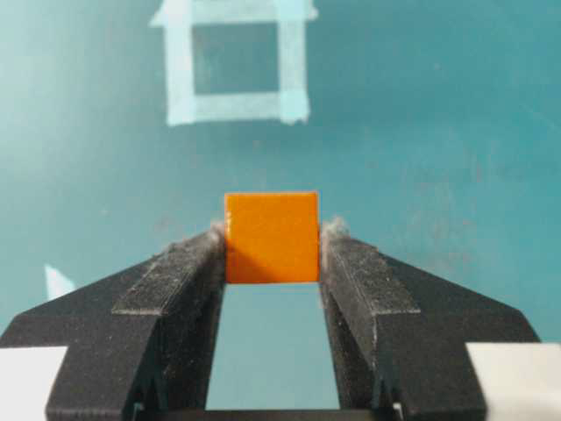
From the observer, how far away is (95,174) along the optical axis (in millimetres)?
263

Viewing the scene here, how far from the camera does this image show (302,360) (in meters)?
0.263

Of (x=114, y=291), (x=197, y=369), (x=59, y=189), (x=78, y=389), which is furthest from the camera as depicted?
(x=59, y=189)

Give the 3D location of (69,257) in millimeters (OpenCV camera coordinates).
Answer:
(-95, 18, 262)

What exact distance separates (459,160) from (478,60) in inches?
1.89

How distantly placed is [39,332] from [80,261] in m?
0.189

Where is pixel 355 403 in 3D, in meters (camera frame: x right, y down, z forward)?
(0.016, 0.038, 0.116)

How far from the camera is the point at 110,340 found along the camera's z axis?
3.18 inches

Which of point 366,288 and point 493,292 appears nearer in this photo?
point 366,288

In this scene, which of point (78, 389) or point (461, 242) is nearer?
point (78, 389)

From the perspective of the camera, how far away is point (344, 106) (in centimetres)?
26.5

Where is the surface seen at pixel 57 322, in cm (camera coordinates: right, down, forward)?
(-3.3, 1.6, 8.5)

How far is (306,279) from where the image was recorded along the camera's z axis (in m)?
0.141

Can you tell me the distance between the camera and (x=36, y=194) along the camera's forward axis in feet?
0.859

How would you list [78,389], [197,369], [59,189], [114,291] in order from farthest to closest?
1. [59,189]
2. [197,369]
3. [114,291]
4. [78,389]

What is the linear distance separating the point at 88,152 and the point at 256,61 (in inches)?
3.46

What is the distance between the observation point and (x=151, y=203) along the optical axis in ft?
0.862

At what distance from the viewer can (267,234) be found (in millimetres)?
141

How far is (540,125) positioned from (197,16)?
16.8cm

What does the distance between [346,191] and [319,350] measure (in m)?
0.075

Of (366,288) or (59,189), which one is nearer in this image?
(366,288)

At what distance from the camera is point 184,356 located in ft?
0.396

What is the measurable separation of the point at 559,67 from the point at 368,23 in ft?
0.305
